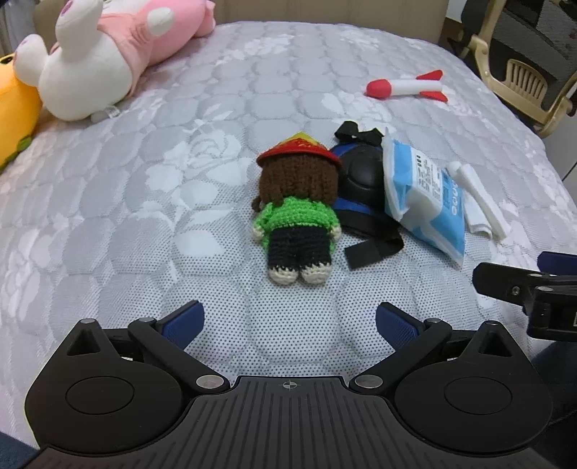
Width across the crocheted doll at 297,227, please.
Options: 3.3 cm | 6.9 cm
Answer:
6.9 cm
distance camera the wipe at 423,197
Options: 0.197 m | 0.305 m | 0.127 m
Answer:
0.197 m
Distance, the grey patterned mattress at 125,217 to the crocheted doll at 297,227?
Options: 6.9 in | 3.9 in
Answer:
6.9 in
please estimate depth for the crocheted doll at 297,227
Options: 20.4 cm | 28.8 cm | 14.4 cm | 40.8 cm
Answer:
20.4 cm
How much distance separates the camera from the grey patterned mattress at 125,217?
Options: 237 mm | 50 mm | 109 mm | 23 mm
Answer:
237 mm
